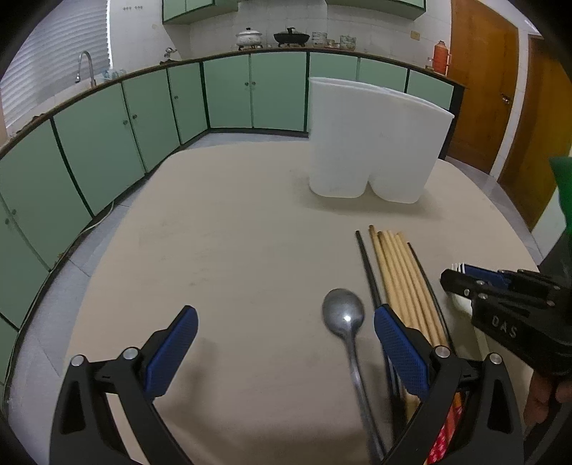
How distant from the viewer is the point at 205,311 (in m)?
0.144

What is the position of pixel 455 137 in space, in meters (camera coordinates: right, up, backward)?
(1.763, 1.100, -1.559)

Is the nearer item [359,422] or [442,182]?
[359,422]

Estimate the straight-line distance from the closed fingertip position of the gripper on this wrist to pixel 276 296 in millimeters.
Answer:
24

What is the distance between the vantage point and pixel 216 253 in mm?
181

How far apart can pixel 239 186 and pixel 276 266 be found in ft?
0.408

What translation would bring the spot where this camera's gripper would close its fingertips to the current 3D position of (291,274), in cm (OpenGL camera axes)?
(0.5, 1.1, -3.7)

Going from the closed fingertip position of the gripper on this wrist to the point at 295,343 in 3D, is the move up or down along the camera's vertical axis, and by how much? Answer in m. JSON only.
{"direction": "down", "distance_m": 0.030}

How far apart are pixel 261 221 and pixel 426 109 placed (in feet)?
0.633

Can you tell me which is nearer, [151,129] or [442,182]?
[442,182]

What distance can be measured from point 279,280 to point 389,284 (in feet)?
0.282

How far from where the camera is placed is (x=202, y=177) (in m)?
0.266

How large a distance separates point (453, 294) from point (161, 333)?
0.213 metres

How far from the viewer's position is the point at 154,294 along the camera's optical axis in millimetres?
151

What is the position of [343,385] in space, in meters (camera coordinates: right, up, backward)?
(0.035, -0.087, -0.110)

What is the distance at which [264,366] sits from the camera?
0.120 metres

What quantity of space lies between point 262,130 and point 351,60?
960 mm

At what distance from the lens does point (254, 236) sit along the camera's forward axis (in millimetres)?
194

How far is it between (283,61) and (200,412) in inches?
72.81

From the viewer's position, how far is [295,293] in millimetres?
155

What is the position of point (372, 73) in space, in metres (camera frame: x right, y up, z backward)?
(0.614, 1.196, -1.110)

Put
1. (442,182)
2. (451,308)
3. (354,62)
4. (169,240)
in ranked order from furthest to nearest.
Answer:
(354,62) → (442,182) → (169,240) → (451,308)

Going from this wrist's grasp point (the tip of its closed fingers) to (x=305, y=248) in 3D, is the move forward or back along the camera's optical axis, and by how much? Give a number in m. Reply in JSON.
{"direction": "forward", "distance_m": 0.054}

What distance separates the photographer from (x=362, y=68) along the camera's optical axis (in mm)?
1108

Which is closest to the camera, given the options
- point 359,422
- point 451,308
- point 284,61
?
point 359,422

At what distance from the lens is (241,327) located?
0.138 metres
